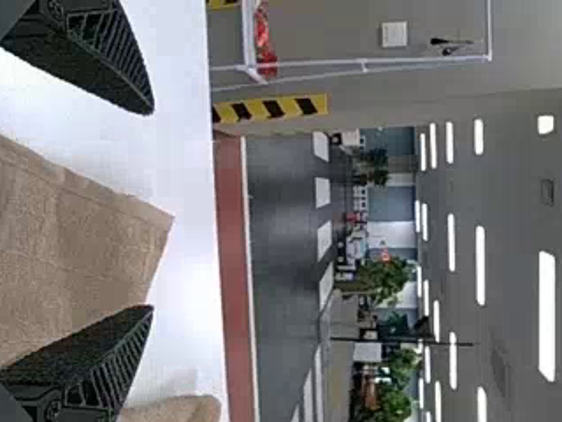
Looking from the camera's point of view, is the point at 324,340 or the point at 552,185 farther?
the point at 324,340

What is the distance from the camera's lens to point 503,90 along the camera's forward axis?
1.783 metres

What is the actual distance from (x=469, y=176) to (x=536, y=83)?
5127 millimetres

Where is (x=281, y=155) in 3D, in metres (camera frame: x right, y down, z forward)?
(0.019, -0.640, 4.407)

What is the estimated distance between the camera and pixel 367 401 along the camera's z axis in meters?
10.028

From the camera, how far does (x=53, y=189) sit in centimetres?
29.3

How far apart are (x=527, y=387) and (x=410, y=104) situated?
395.8cm

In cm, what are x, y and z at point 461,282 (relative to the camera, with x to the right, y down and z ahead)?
(358.1, 141.3, 733.2)

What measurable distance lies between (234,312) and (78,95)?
268.9 centimetres

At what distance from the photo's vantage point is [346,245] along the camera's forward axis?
9.528 metres

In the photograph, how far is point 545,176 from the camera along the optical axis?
354.8 centimetres

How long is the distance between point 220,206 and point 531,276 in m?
3.488

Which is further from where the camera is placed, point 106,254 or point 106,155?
point 106,155

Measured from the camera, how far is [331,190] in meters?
8.566

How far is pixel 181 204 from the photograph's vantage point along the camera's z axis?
0.499 meters

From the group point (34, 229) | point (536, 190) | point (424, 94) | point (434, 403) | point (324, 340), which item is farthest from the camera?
point (434, 403)

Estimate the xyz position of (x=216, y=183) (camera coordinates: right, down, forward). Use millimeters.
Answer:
(-435, -188, 2650)

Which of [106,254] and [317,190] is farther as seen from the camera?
[317,190]

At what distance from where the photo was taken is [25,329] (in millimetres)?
270

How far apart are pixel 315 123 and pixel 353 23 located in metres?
0.679

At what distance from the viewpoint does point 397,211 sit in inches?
517.81

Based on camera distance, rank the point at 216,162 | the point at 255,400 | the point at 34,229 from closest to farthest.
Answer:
the point at 34,229 → the point at 216,162 → the point at 255,400

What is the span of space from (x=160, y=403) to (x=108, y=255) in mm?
201
